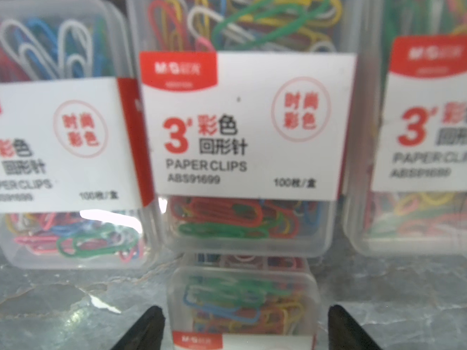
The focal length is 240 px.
Input: The gripper should point straight at the case at 455,224. How far must it move in each in-plane direction?
A: left by 5.5 cm, down by 4.9 cm
B: right by 5.5 cm, up by 4.9 cm
C: right by 5.5 cm, down by 4.9 cm
D: left by 5.5 cm, up by 4.9 cm
Output: B
